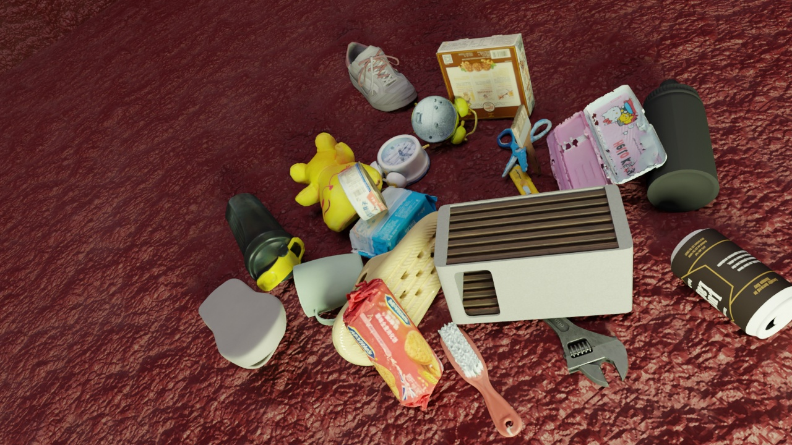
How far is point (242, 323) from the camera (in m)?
0.849
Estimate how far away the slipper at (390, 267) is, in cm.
82.4
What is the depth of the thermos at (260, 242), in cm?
99.3
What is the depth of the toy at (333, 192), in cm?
100.9
